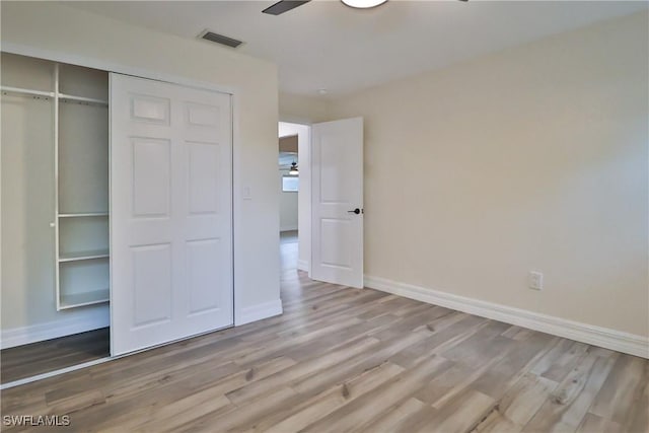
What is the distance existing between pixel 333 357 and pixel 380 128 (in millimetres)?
2753

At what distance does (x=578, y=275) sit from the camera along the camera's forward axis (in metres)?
2.87

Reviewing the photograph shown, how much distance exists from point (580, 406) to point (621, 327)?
1065 mm

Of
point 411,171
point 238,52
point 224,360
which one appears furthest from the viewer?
point 411,171

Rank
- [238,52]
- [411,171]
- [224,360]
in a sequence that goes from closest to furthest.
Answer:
[224,360], [238,52], [411,171]

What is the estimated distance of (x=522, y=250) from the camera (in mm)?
3164

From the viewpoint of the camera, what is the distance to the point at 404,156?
13.3 feet

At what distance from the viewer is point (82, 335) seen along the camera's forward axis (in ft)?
9.77

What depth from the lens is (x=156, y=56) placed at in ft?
9.00

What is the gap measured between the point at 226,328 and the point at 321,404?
1431mm

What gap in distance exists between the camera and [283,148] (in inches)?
307

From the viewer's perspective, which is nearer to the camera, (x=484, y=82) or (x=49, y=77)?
(x=49, y=77)

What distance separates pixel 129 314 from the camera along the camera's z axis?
105 inches

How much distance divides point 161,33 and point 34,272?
2.11 metres

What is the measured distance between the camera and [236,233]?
126 inches

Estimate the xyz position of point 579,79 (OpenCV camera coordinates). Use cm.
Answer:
(199, -107, 281)

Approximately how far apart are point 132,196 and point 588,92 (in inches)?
140

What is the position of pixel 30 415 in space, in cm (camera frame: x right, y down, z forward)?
(-156, 105, 190)

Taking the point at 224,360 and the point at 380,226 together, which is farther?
the point at 380,226

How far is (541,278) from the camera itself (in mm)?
3062

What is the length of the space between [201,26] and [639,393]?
3725mm

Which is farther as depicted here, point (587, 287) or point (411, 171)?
point (411, 171)

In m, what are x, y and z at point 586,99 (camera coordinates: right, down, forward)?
(2.03, -0.90, 2.78)
